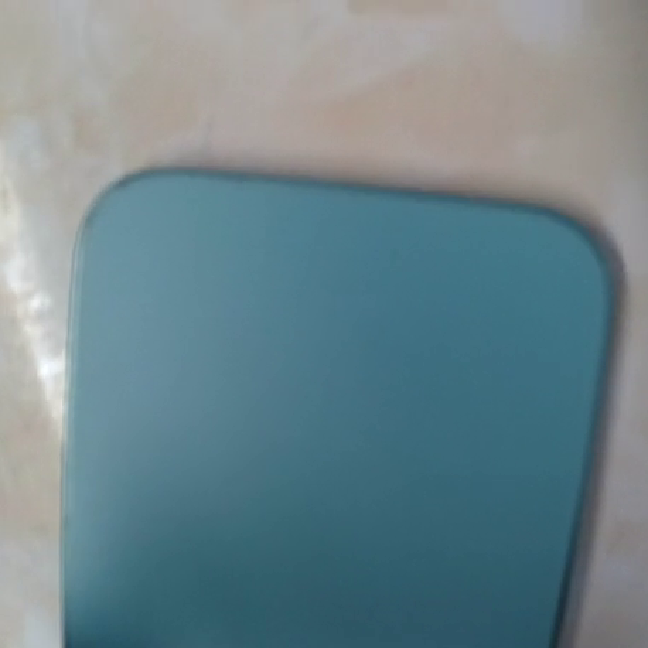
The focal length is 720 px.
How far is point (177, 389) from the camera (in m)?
0.097
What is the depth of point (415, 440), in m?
0.096
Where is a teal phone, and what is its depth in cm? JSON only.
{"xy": [336, 392], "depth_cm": 9.6}
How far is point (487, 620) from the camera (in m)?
0.097
